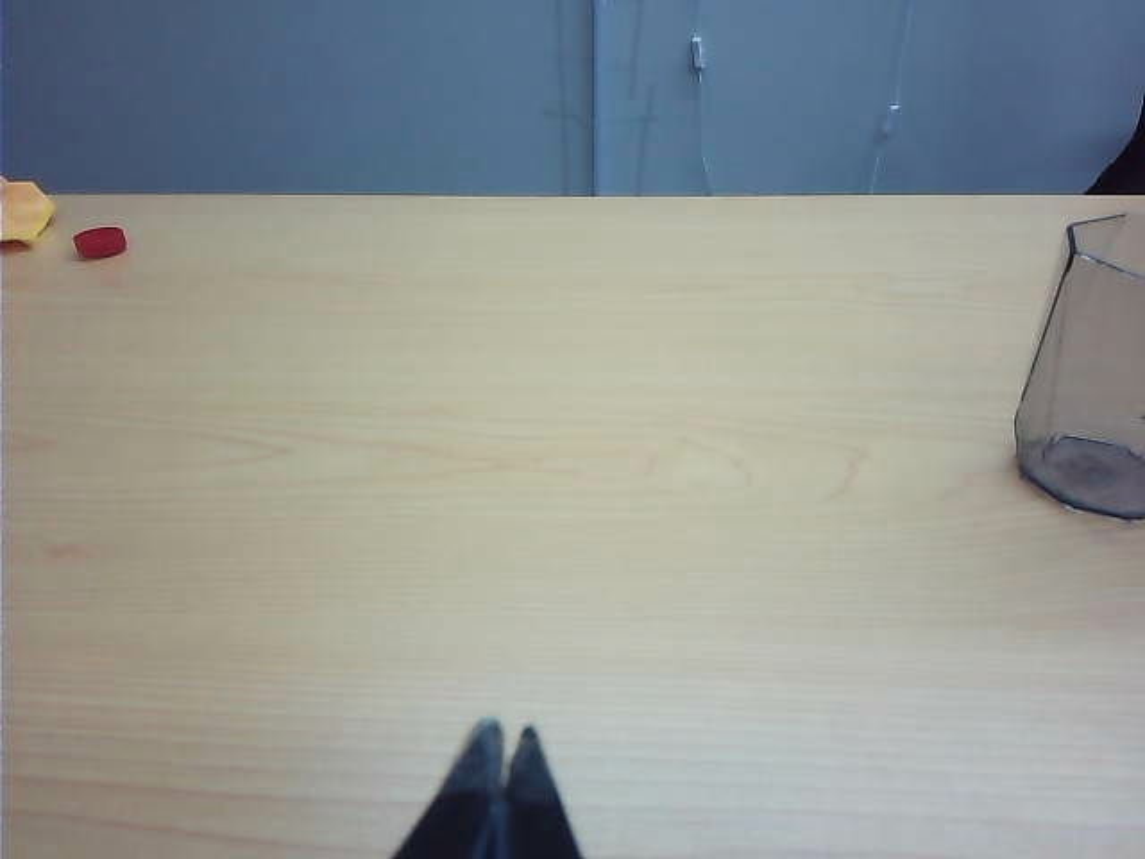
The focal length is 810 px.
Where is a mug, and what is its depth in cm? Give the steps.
Pixel: (1090, 376)
Edge pixels: (1079, 222), (1079, 509)
Span in the image = 509 - 222 = 287 px
Actual span: about 11.5 cm
Depth = focal length * actual span / span in the image = 810 * 11.5 / 287 = 32.5 cm
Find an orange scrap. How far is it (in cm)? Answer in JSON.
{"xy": [22, 210], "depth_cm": 61.7}
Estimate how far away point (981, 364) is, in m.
0.440
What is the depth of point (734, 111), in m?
1.746
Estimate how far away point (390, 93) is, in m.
1.722
